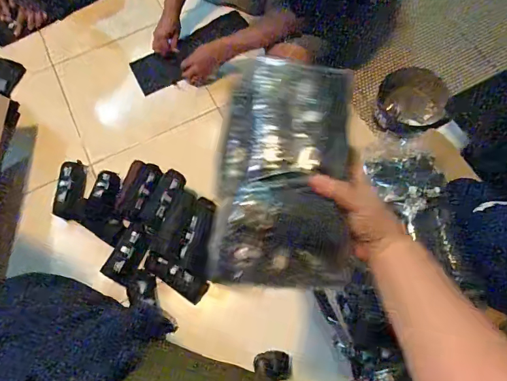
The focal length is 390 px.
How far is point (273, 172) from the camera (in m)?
0.413
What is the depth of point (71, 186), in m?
1.009
